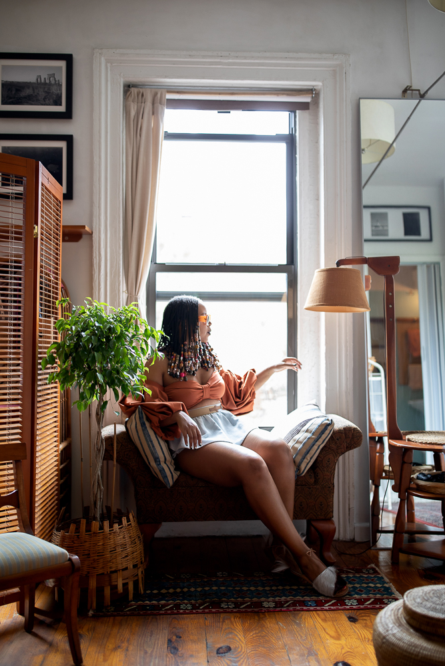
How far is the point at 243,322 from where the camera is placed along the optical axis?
127 inches

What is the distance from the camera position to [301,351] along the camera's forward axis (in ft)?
10.3

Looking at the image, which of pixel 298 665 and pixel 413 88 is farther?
pixel 413 88

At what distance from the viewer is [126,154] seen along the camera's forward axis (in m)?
3.04

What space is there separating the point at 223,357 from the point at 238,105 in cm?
165

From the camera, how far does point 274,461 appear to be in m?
2.35

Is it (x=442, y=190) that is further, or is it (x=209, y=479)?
(x=442, y=190)

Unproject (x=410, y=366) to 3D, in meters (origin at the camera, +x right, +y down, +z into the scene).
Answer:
(1.11, 0.20, 2.86)

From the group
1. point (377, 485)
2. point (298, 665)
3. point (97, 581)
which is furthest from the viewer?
point (377, 485)

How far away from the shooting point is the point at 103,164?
2953mm

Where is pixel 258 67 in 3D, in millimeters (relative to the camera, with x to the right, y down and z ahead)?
(226, -1664, 3021)

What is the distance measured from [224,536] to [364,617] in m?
1.15

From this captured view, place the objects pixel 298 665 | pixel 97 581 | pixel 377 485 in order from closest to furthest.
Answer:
pixel 298 665
pixel 97 581
pixel 377 485

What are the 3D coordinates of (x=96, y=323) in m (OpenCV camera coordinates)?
(-0.54, -0.04, 2.05)

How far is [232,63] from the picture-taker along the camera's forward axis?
301cm

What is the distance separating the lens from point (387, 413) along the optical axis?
2814 mm

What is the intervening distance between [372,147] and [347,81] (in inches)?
18.1

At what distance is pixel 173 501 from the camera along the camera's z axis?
2373 millimetres

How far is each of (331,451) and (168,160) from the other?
7.00ft

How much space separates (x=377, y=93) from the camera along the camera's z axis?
307 cm

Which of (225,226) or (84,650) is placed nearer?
(84,650)

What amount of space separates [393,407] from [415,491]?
45 cm

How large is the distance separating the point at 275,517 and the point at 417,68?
2879 millimetres
